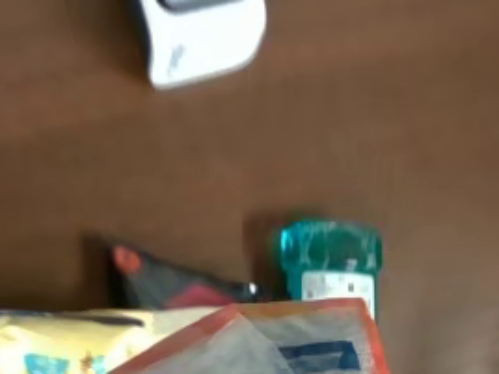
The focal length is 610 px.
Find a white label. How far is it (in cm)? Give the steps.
Pixel: (319, 280)
Edges: (301, 278), (375, 297)
Size in the image = sqrt((375 - 301)^2 + (297 - 278)^2) = 76 px
True size ≈ 5.8 cm
Depth = focal length * true size / size in the image = 610 * 5.8 / 76 = 46.6 cm
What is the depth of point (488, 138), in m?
0.552
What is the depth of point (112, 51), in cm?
45.8
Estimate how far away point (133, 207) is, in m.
0.442
